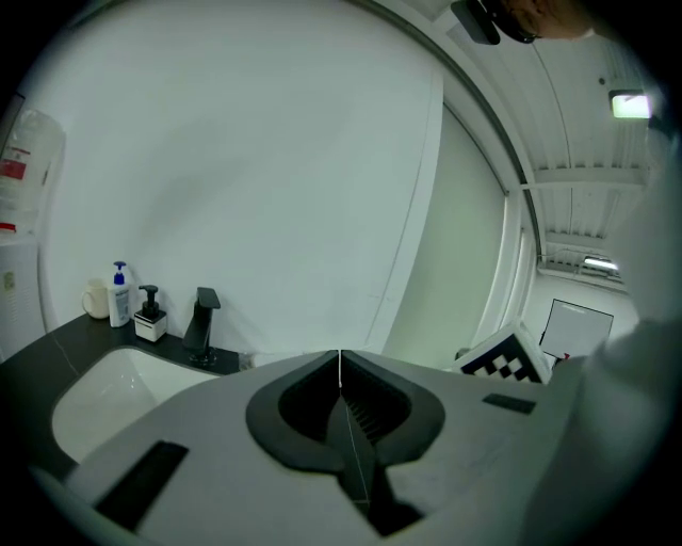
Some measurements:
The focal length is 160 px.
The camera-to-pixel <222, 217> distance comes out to 33.9 cm.
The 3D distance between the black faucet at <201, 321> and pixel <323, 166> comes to 50.4 cm.
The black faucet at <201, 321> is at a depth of 28.9 cm.
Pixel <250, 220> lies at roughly 36.7 cm from the camera.
